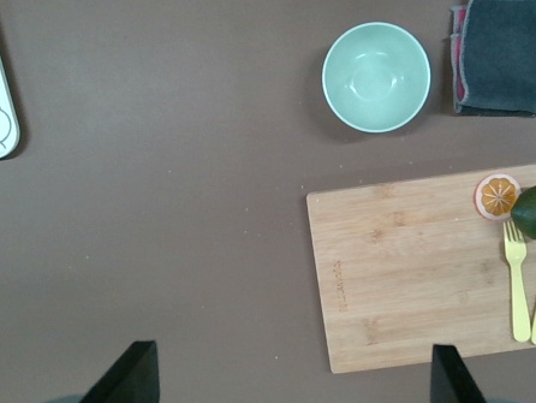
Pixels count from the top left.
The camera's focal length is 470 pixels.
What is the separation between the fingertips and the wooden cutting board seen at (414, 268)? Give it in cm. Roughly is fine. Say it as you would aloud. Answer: Forty-four centimetres
